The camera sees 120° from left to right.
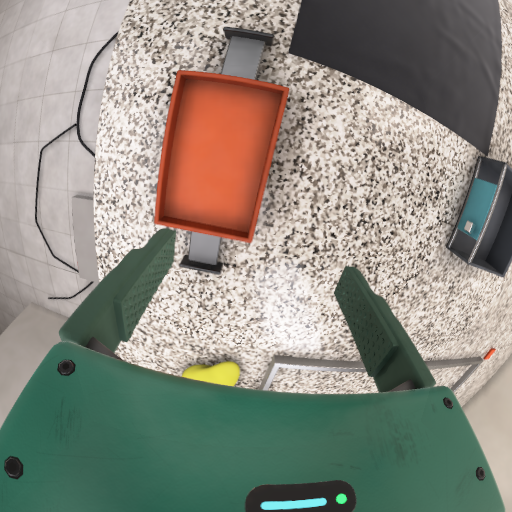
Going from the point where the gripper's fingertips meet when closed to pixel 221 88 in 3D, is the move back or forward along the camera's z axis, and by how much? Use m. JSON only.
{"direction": "forward", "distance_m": 0.039}

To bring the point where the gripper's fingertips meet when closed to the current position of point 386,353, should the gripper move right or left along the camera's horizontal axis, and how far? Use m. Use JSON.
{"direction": "right", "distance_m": 0.052}

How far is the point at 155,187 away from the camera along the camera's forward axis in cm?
25.6

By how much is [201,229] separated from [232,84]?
14.2 cm

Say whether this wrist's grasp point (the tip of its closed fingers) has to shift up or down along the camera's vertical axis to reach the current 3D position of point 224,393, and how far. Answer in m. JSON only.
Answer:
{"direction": "down", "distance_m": 0.022}

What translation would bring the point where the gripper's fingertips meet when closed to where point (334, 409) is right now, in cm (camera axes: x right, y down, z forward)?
(1.4, 2.8, -10.4)

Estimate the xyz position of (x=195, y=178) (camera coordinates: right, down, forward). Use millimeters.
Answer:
(-59, -75, 224)

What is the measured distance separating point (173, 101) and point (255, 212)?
0.418 ft

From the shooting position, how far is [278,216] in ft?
0.894

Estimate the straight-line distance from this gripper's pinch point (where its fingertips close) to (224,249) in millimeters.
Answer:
151

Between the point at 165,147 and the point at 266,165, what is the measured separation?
0.092 metres

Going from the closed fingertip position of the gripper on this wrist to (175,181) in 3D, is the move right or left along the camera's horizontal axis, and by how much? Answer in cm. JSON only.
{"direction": "left", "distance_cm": 8.2}

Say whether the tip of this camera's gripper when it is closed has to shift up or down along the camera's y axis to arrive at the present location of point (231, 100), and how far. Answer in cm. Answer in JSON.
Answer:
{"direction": "up", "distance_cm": 14.7}

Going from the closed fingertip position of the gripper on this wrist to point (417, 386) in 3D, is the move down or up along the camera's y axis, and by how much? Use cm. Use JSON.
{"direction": "down", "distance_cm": 4.3}

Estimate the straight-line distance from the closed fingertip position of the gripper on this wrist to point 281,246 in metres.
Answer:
0.147

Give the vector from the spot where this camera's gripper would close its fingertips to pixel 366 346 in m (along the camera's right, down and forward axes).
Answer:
(0.050, 0.039, -0.043)

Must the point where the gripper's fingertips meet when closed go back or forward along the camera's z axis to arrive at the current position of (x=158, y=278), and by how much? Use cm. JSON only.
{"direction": "back", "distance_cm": 2.9}

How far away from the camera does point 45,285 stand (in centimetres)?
145.4

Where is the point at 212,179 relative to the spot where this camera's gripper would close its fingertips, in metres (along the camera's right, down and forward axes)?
(-0.045, -0.079, 0.078)

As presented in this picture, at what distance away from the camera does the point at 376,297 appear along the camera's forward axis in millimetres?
115
